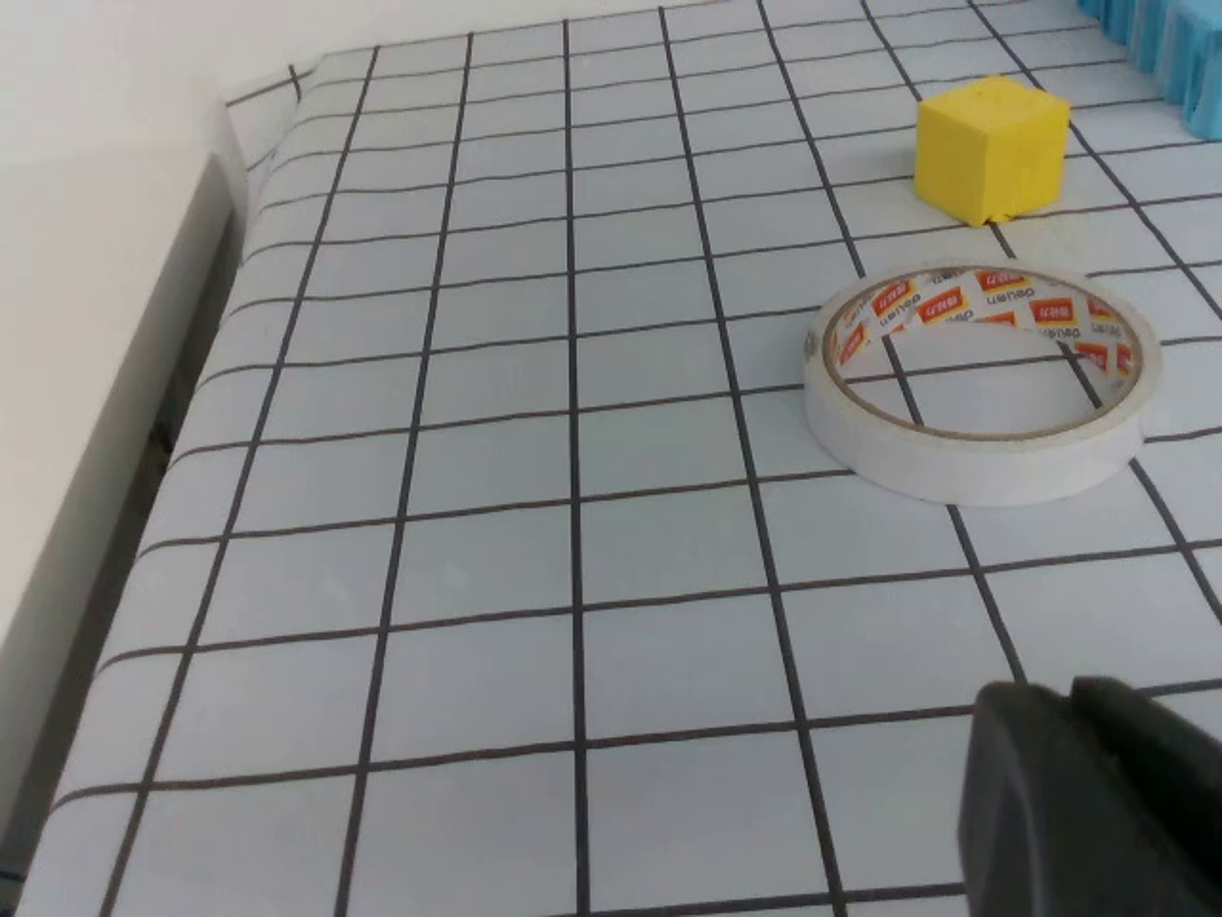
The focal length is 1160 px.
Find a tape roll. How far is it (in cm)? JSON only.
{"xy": [944, 467], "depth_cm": 31.2}
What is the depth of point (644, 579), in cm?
30.9
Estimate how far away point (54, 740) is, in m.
0.41
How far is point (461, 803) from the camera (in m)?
0.26
